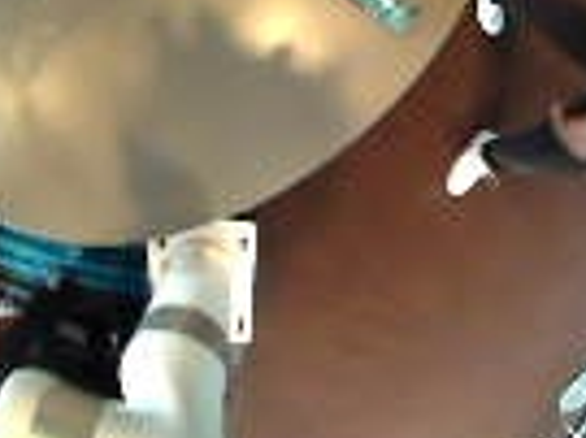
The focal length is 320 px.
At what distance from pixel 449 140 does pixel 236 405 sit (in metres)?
1.533

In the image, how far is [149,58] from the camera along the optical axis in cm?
28.8

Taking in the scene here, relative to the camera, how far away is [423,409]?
163.5 centimetres

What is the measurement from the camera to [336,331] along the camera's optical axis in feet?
4.526

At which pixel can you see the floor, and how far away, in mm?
(475, 314), 1390 mm

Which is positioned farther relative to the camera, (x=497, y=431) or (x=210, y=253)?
(x=497, y=431)

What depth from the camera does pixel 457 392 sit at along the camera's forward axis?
1604mm

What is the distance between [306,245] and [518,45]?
1141 millimetres

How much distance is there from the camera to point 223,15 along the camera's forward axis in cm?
27.3

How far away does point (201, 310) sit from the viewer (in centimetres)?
34.4

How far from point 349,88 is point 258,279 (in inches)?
41.37

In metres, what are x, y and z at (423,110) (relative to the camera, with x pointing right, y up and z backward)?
(0.447, 0.381, -1.037)

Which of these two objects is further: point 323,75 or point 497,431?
point 497,431

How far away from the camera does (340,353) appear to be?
4.687ft

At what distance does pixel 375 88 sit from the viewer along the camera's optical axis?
29.8 centimetres

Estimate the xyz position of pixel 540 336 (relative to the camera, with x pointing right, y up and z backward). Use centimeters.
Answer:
(136.2, -75.5, -149.8)

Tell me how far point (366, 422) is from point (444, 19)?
192.0cm

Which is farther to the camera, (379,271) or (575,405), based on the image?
(575,405)
